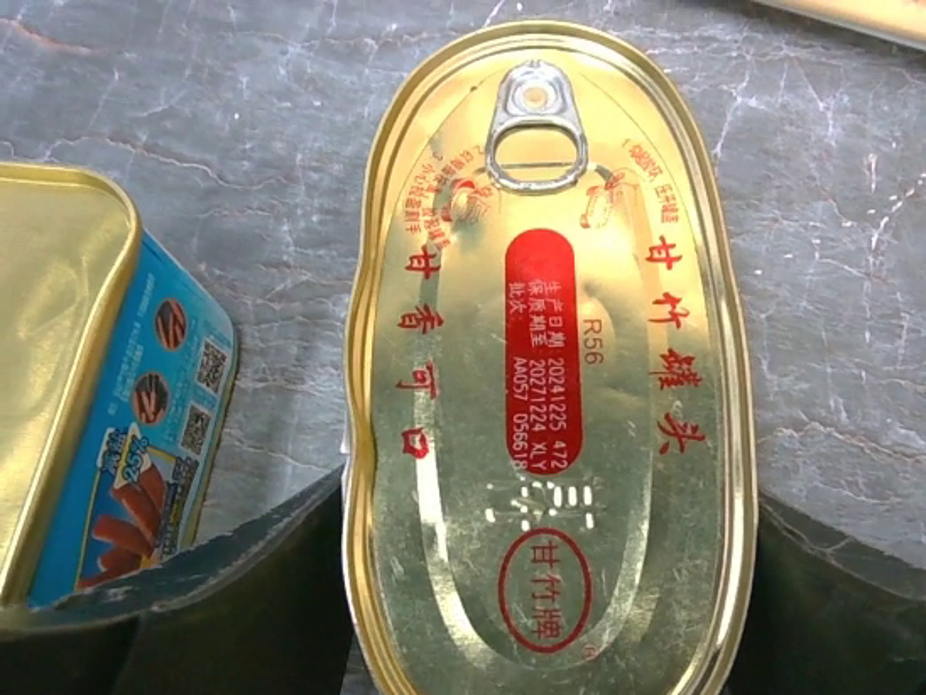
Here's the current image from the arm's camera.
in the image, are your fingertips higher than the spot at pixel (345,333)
no
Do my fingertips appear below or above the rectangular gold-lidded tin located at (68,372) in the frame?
below
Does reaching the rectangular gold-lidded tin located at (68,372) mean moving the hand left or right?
left
